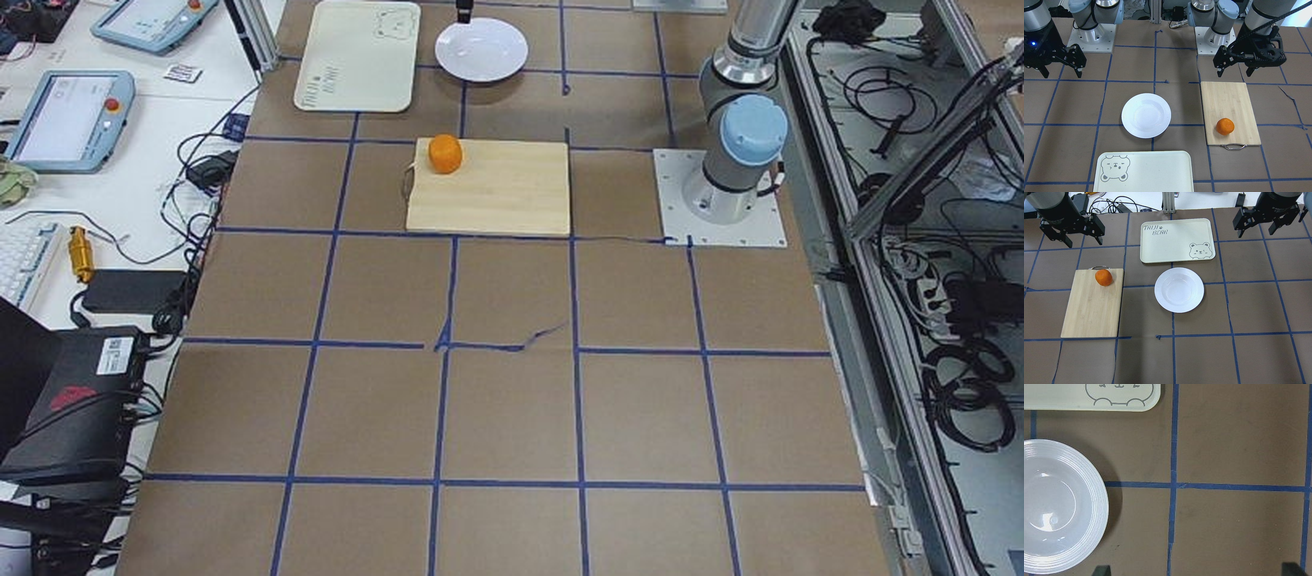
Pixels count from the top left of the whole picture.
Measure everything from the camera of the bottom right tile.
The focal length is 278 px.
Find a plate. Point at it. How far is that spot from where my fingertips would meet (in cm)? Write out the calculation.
Where the fingertips would meet: pixel (1194, 572), depth ≈ 16.0 cm
Plate: pixel (1042, 506), depth ≈ 48.3 cm
Ahead = object depth - fingertip depth = 48.3 - 16.0 = 32.3 cm
Right of the fingertips ≈ -24.4 cm
Down from the fingertips ≈ 0.8 cm
Distance = sqrt(ahead^2 + right^2 + down^2) = sqrt(32.3^2 + (-24.4)^2 + 0.8^2) = 40.5 cm
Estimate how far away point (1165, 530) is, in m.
0.50
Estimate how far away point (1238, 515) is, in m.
0.50
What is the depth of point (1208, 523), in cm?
49.7
